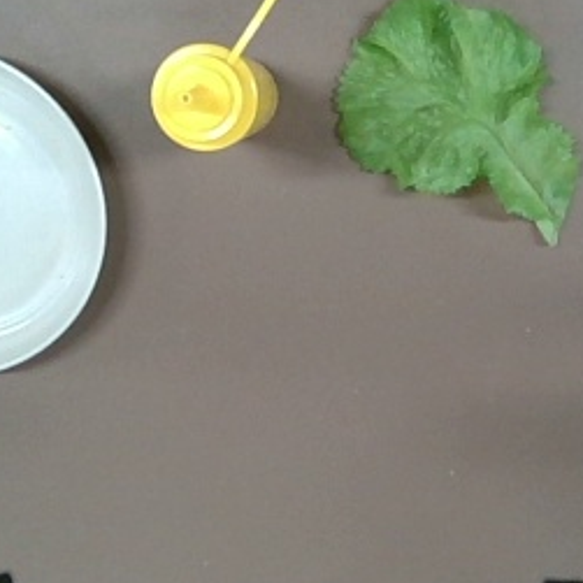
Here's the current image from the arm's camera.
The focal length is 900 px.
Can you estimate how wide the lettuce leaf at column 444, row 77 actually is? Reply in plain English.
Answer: Best guess: 14 centimetres.
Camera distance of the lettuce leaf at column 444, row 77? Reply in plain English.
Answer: 52 centimetres.
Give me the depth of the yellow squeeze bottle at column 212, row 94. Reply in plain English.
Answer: It's about 39 centimetres away.
